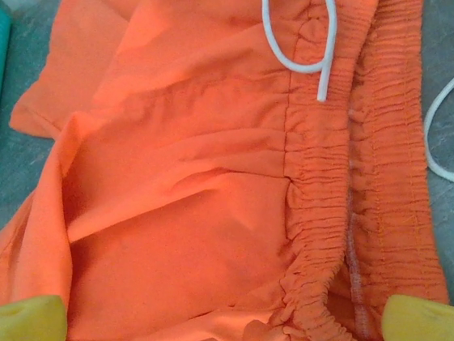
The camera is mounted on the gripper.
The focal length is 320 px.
Q: Range to the gathered waistband seen at (325,243) in centimetres?
A: 18.7 cm.
Q: how should the end effector move to reach the white drawstring seen at (330,50), relative to itself
Measure in centimetres.
A: 6.9 cm to the right, 6.6 cm up and 15.6 cm forward in the gripper frame.
Q: Find the left/right offset of the gathered waistband seen at (325,243) relative to the tips of the gripper. Measure in centimetres.
A: Maybe 6.0 cm to the right.
